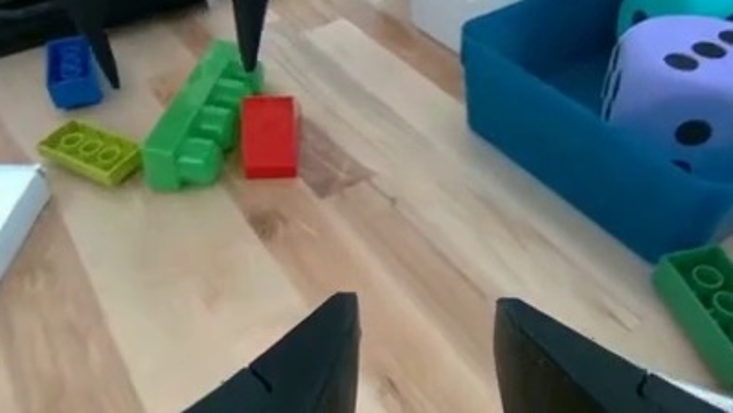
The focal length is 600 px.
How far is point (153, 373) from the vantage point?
0.897 feet

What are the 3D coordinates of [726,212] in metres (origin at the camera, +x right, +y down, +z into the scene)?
(0.165, 0.002, 0.270)

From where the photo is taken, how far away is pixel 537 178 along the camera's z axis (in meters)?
0.36

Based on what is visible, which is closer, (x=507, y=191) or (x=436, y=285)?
(x=436, y=285)

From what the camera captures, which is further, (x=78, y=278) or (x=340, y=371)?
(x=78, y=278)

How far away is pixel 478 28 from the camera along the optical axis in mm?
372

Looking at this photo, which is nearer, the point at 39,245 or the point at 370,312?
the point at 370,312

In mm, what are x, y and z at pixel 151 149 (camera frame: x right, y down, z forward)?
(-123, -33, 343)

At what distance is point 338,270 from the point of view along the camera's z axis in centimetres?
31.5

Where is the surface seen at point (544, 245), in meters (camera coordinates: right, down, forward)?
(0.098, 0.021, 0.326)

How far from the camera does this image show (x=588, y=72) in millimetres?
444

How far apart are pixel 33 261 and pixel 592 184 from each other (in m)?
0.30

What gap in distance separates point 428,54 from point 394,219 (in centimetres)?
18.5

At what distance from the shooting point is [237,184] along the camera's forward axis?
36.7cm

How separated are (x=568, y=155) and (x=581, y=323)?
0.305ft

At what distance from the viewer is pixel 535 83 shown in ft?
1.05

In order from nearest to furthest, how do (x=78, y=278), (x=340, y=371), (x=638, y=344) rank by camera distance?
(x=340, y=371)
(x=638, y=344)
(x=78, y=278)

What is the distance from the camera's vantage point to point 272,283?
31.0cm

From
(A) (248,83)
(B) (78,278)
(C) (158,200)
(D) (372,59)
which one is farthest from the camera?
(D) (372,59)

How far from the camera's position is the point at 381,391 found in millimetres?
265

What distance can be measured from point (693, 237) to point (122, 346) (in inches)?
11.02

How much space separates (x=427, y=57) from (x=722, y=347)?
0.30 meters

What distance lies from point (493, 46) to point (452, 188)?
0.332ft
